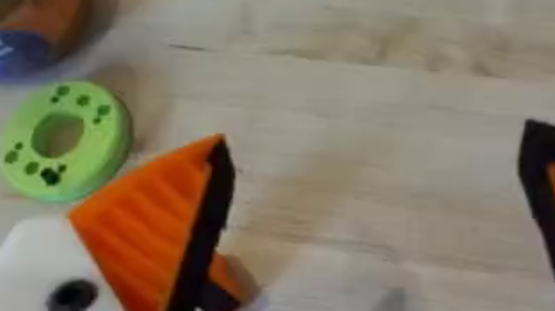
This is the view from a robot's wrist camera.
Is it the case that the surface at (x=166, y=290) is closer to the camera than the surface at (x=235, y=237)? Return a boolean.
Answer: True
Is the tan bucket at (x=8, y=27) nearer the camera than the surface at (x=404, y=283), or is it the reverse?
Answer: Pretty sure it's the surface at (x=404, y=283).
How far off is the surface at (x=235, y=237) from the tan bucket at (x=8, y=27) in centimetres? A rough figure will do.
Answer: approx 21 cm
